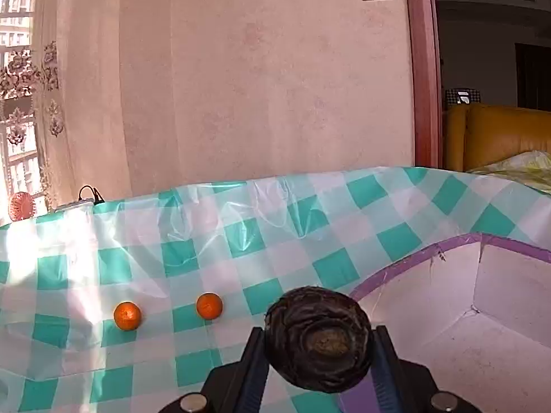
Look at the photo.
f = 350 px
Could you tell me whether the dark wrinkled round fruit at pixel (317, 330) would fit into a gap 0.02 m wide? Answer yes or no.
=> no
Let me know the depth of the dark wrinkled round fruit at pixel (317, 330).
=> It's roughly 0.108 m from the lens.
